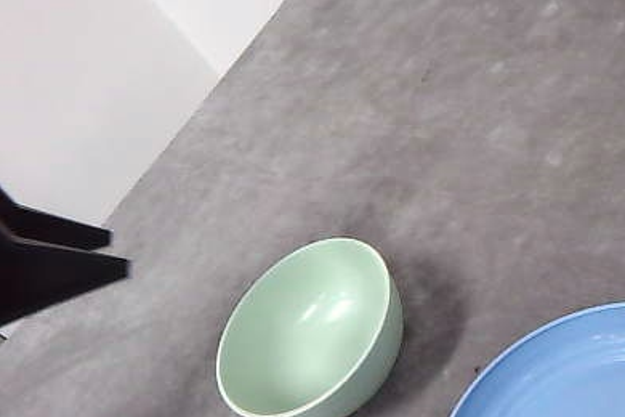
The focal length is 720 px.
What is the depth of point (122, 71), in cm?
134.3
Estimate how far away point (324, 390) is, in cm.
49.7
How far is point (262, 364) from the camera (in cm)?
52.4
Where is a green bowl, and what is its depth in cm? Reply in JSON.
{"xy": [310, 342], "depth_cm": 53.0}
